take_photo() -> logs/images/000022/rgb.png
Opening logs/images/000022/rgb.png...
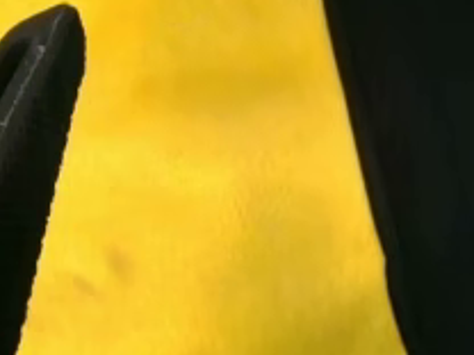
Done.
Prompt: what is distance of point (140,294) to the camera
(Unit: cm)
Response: About 26.2 cm.

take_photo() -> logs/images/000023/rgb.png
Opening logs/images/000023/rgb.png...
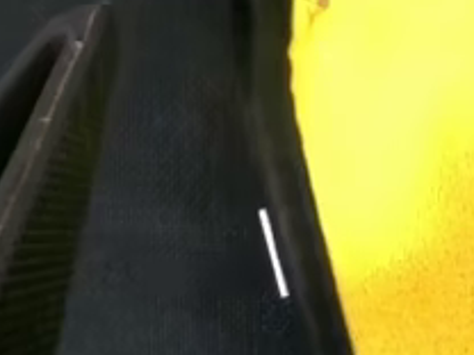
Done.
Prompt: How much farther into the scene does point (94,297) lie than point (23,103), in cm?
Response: About 9.0 cm.

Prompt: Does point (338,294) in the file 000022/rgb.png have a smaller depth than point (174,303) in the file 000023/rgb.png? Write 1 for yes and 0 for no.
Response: 0

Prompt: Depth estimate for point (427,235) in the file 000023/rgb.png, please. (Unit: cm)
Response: About 16.9 cm.

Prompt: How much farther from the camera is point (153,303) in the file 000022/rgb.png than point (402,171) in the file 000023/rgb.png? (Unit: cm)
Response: 9.4 cm.

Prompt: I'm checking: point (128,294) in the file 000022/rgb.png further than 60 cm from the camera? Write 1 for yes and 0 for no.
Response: 0

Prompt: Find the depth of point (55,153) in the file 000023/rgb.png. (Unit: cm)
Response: About 9.8 cm.

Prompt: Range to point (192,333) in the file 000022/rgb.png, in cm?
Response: About 26.4 cm.

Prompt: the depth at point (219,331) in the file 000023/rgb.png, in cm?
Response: About 19.3 cm.

